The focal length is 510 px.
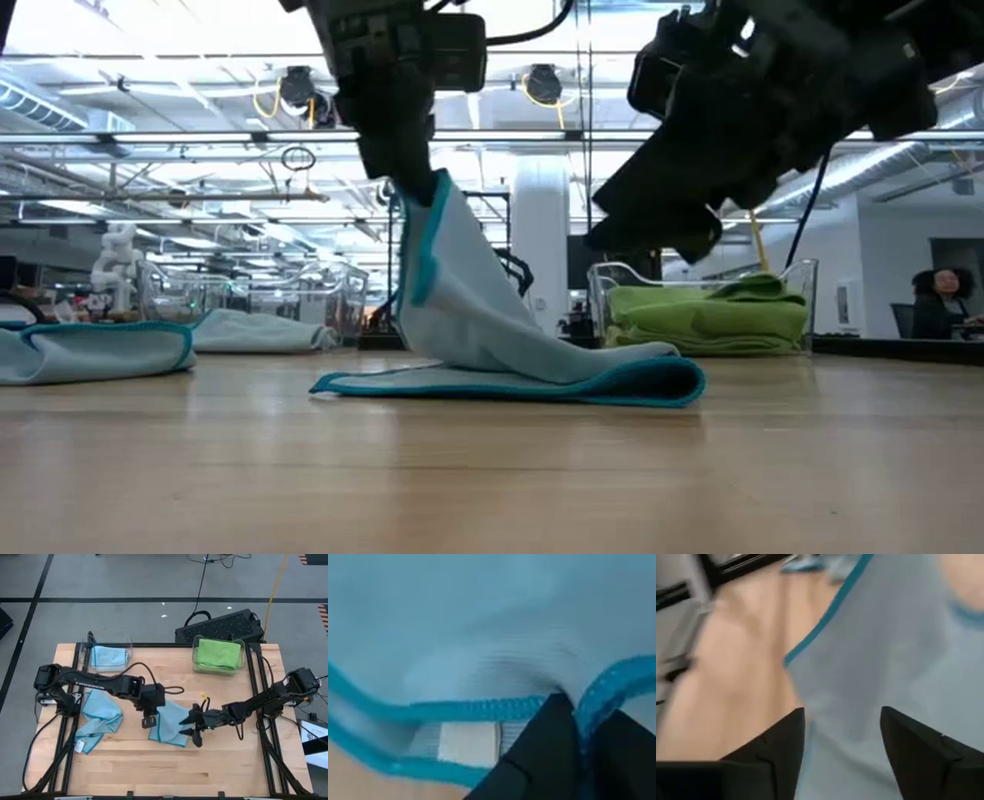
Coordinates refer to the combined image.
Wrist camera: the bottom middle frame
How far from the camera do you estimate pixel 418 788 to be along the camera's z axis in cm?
22.0

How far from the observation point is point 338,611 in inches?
8.35

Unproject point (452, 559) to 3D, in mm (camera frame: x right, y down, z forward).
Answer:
(-16, -51, 216)

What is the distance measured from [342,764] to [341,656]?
1.74 inches

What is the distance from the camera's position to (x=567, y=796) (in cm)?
6.6

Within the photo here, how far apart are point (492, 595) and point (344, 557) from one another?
63 millimetres

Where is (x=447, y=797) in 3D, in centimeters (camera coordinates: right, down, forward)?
(-1.8, 5.0, 22.1)

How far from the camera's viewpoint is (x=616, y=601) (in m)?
0.219

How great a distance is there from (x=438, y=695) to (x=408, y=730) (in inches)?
0.76

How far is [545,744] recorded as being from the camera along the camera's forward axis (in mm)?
81

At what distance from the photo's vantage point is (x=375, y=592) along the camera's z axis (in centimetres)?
21.4

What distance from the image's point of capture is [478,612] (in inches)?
8.57

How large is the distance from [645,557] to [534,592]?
2.12 inches

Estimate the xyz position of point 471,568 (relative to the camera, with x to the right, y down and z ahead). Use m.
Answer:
(-0.008, -0.047, 0.217)

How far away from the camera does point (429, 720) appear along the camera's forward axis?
0.687ft

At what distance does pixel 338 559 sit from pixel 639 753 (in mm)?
171

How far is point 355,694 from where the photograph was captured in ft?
0.693
